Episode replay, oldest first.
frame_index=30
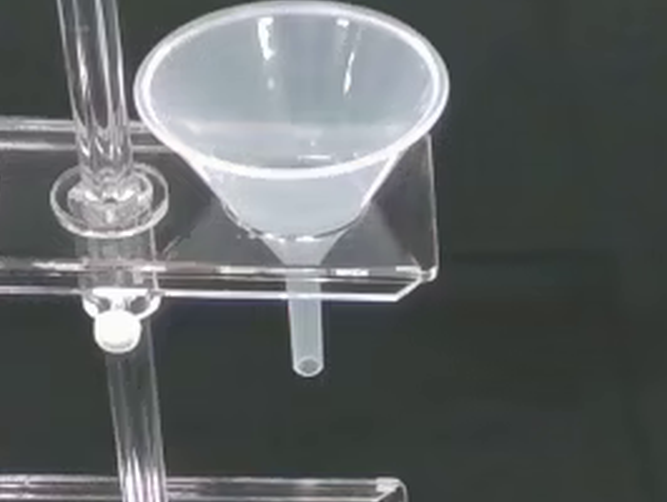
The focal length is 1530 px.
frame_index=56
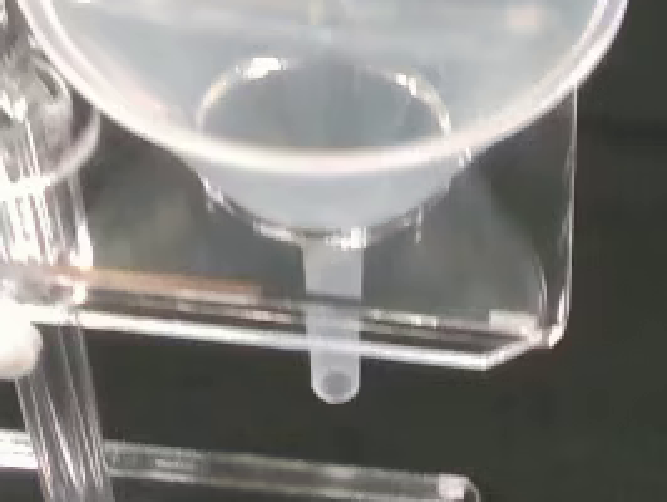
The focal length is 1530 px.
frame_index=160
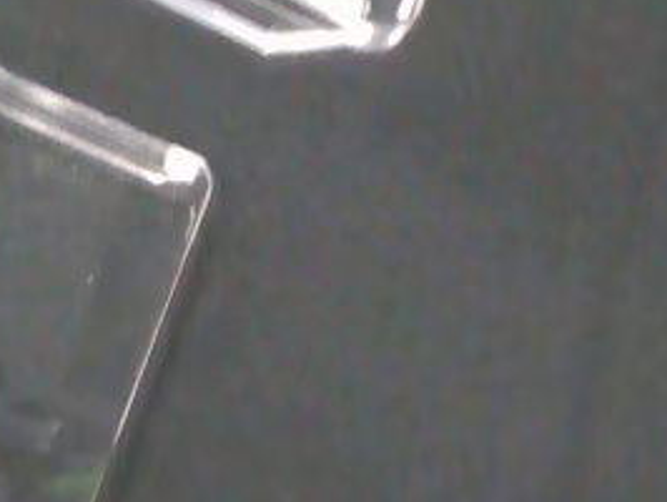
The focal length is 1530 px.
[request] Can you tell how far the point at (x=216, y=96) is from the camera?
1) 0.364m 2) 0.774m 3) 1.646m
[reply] 1
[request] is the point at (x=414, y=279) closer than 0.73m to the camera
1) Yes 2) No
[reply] 1
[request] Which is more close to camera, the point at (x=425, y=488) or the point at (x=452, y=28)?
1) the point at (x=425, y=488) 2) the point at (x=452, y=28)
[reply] 1
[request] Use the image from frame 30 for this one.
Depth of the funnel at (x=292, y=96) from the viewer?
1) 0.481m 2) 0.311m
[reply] 1
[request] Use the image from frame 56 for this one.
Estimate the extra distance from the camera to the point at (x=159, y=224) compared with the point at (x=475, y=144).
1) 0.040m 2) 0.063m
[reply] 1
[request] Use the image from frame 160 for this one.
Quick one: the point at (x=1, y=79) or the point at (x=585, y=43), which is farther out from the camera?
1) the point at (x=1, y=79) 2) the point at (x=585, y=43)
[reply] 2
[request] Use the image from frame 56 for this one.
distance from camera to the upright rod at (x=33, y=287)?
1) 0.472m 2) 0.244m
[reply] 2
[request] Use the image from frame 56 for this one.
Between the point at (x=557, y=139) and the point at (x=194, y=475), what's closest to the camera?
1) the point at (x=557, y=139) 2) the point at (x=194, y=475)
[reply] 1
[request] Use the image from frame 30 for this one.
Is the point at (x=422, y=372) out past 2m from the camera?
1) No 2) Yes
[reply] 1
